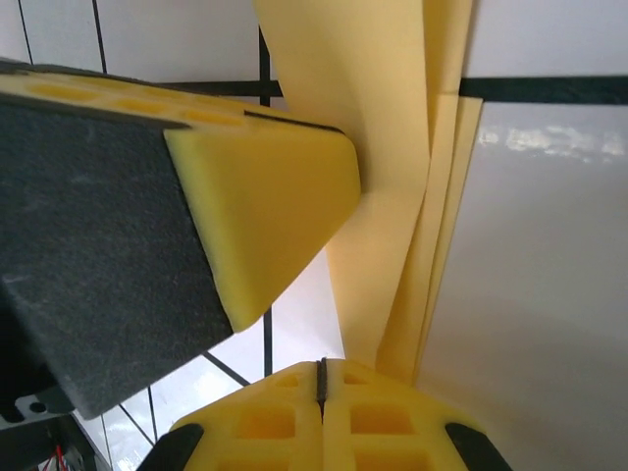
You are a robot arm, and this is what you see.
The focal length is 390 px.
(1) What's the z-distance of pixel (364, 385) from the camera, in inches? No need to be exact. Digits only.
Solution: 3
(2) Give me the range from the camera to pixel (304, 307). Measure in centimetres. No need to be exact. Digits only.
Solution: 11
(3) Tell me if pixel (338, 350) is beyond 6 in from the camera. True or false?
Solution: False.
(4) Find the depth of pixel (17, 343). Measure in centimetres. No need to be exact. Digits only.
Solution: 7
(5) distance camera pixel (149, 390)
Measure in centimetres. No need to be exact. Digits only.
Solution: 21
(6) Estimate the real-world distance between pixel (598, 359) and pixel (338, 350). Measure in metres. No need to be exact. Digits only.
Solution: 0.06
